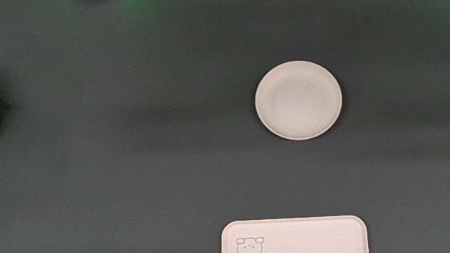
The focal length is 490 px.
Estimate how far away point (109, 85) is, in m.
1.179
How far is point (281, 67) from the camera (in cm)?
115.9
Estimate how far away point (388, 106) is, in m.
1.127
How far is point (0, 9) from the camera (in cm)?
126.8
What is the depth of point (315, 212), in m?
1.051
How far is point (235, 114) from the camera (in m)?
1.141
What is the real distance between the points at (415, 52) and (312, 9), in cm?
27.2
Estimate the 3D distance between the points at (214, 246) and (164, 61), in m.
0.465
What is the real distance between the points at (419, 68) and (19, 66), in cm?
97.6
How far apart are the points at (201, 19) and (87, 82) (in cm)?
31.9
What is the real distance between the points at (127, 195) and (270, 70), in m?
0.433
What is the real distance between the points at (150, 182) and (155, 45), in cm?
35.1
